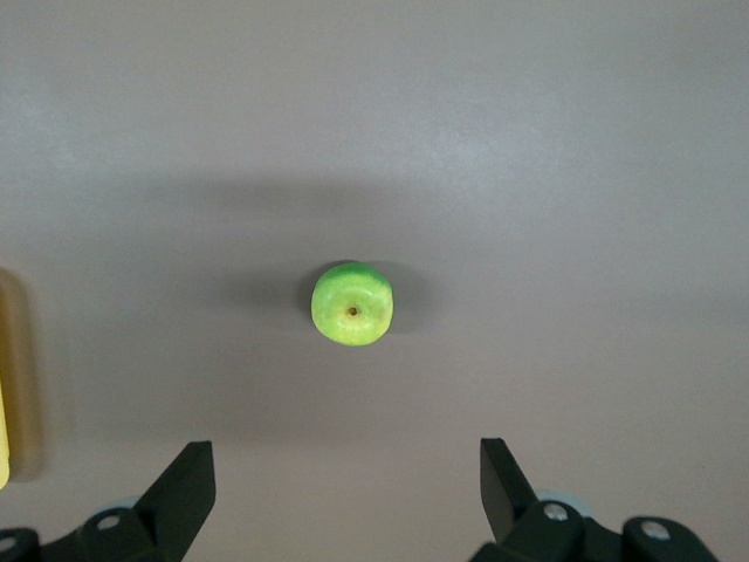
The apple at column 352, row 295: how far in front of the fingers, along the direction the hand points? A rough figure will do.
10 inches
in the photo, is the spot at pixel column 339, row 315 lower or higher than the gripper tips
higher
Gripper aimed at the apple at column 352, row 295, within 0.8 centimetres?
no
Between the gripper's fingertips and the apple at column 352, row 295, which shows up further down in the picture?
the gripper's fingertips
